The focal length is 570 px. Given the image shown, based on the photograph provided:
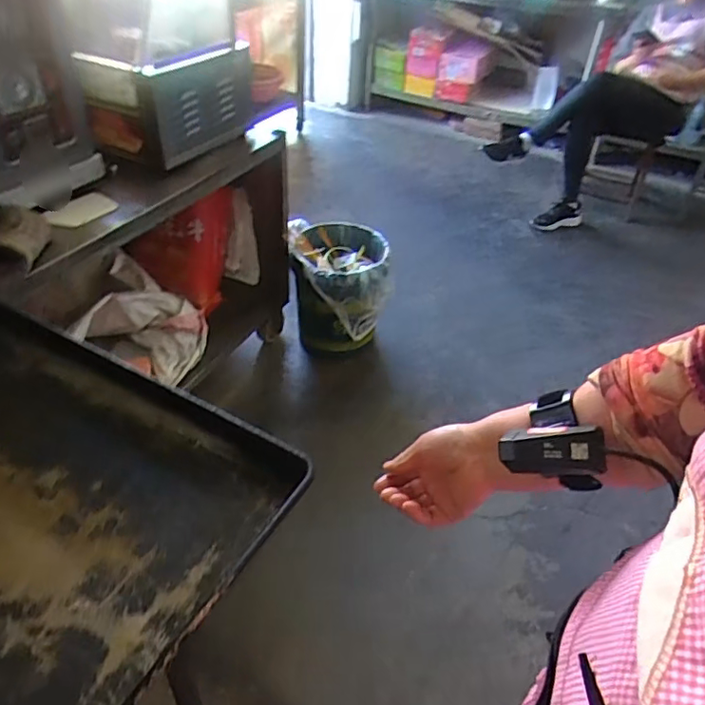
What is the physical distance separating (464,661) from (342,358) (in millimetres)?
972

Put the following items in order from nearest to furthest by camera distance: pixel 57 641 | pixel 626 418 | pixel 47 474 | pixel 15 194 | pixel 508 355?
pixel 626 418, pixel 57 641, pixel 47 474, pixel 15 194, pixel 508 355

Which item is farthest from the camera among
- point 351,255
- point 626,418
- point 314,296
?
point 351,255

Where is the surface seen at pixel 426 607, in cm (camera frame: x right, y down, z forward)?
(17.0, 58.8, 131.2)

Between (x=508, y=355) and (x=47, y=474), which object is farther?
(x=508, y=355)

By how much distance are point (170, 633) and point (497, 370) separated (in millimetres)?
1700

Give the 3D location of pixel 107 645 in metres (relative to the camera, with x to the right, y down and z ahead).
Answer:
(-0.209, 0.250, 0.485)

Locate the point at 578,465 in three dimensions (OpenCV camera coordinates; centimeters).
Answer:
(16.1, 8.0, 40.5)

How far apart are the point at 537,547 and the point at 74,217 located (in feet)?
4.289

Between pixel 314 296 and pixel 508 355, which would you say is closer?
pixel 314 296

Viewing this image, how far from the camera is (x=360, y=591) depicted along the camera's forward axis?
1.327 metres

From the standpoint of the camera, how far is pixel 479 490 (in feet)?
1.660

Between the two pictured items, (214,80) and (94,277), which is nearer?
(214,80)

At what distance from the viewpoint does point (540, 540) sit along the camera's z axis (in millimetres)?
1449

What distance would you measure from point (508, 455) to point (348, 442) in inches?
54.84

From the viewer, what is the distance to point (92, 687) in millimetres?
461

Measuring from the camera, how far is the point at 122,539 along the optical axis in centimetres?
56.1

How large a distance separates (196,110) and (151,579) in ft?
3.571

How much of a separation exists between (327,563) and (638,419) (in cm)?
110.2

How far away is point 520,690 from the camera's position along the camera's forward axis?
1.137 m

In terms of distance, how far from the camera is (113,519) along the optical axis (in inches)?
22.64

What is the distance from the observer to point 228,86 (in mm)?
1368

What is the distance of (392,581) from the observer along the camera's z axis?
4.460 ft
